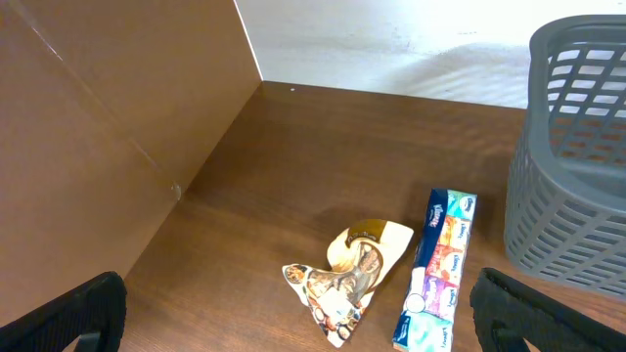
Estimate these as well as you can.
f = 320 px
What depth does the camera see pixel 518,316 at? 76 mm
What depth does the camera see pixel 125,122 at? 561 mm
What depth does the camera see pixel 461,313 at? 481 mm
